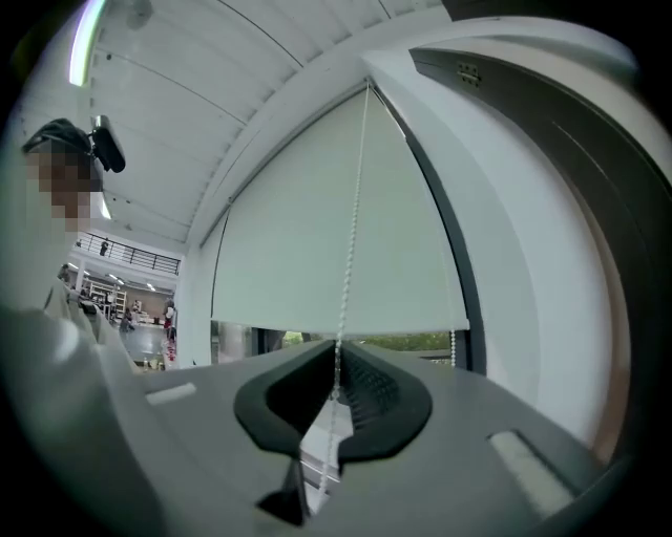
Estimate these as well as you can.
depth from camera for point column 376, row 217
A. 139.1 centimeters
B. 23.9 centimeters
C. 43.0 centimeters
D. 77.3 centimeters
C
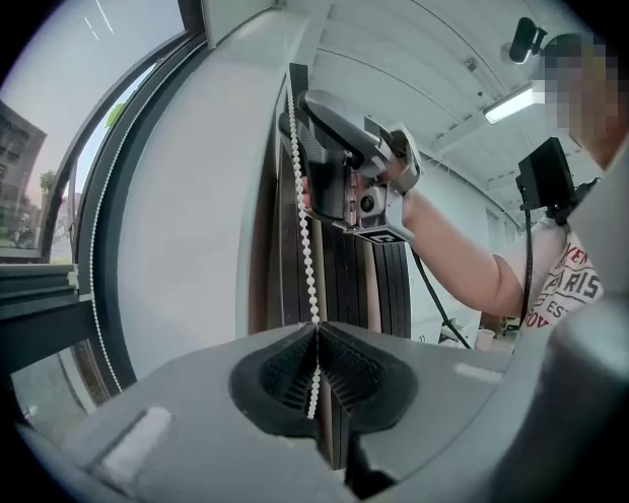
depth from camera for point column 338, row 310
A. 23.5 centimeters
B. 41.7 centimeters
B
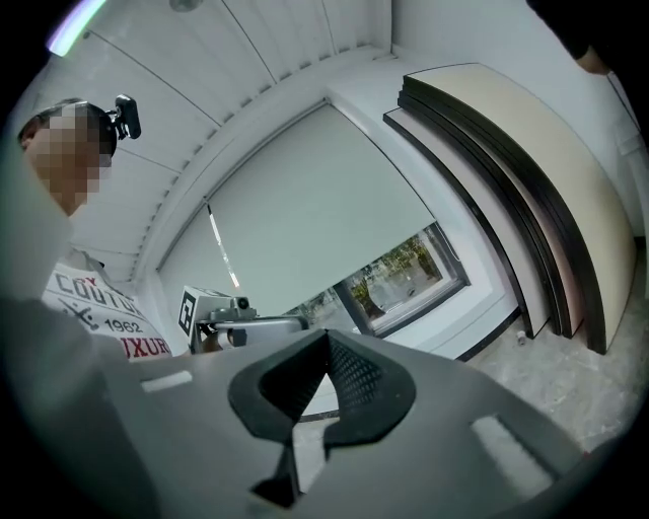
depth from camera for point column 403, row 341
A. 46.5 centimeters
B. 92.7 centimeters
B
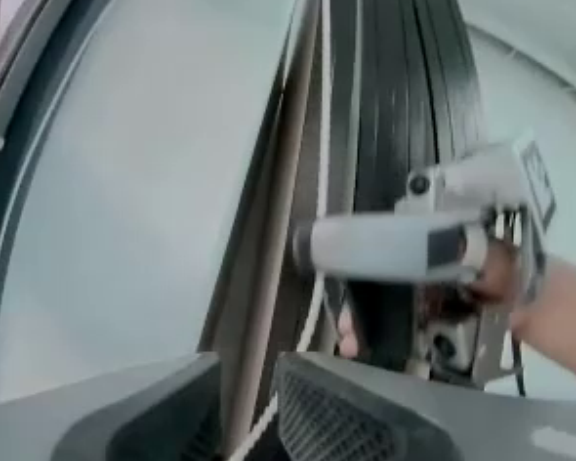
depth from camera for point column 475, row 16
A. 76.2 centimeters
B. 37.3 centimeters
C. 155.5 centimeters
C
